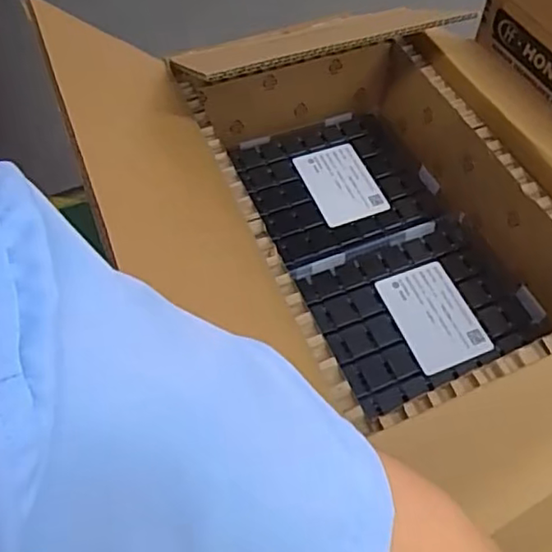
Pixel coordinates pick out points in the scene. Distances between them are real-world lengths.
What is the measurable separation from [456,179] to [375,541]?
471 mm

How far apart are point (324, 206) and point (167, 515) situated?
478mm

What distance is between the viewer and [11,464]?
0.473 feet

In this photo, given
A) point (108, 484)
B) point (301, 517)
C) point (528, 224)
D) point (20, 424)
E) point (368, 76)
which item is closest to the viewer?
point (20, 424)

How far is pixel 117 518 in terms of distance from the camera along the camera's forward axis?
0.176 meters

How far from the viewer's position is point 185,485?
7.15 inches

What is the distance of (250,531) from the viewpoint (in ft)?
0.637

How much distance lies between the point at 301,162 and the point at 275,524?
0.512 m

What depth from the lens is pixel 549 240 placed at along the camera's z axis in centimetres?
52.8

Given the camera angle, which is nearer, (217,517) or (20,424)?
(20,424)

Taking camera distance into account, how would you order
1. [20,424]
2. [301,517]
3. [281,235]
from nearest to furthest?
[20,424]
[301,517]
[281,235]

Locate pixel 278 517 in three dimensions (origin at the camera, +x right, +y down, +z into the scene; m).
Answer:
(0.002, 0.070, 0.198)

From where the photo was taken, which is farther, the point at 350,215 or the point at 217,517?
the point at 350,215

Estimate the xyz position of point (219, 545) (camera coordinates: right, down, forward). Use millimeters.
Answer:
(-15, 75, 191)

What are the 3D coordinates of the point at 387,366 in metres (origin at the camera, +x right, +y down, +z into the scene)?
(0.096, 0.075, 0.537)

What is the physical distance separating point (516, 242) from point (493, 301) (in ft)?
0.195

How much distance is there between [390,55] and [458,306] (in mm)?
290

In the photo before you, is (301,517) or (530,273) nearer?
(301,517)

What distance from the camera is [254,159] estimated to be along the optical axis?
67.5 cm

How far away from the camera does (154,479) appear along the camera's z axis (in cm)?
17.8

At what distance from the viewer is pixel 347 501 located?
8.54 inches

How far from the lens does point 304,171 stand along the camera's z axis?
2.168 ft

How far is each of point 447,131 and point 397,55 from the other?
0.107m
